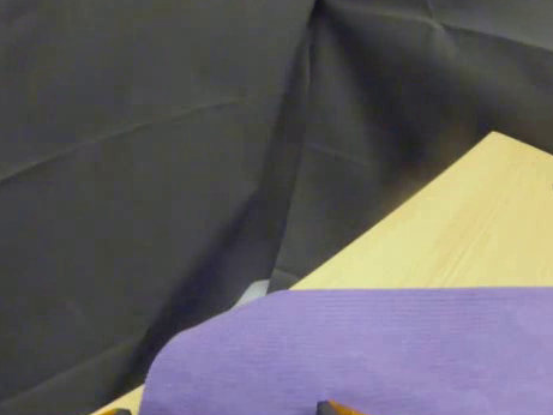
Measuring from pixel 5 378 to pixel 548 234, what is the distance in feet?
1.928

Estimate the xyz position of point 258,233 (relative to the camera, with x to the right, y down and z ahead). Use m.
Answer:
(-0.029, 0.047, 0.614)

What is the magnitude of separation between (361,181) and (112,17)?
0.526 meters

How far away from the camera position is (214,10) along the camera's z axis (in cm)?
41.4

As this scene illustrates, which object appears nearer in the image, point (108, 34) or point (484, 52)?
point (108, 34)

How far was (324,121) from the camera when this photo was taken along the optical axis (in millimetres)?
678

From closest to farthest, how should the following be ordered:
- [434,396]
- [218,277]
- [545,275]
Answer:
1. [434,396]
2. [545,275]
3. [218,277]

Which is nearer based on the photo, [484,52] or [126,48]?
[126,48]

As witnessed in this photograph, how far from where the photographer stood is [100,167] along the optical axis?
36.9 centimetres

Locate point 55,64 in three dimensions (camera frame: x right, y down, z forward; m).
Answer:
(-0.198, -0.162, 0.294)

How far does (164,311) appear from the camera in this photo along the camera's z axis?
1.656ft

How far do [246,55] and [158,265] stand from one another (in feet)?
1.108

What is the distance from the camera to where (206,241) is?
0.527 metres

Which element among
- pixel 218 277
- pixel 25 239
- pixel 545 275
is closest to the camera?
pixel 545 275

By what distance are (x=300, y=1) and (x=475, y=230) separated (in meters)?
0.481

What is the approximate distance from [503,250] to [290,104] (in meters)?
0.421

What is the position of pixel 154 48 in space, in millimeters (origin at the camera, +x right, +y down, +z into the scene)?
(-125, -201, 371)

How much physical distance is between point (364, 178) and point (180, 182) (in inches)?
14.57

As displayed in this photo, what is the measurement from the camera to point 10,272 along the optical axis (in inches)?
12.43

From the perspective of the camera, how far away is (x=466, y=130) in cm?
61.0

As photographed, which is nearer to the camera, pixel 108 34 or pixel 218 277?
pixel 108 34

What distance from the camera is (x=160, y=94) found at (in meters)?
0.398

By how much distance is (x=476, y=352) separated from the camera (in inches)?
6.16
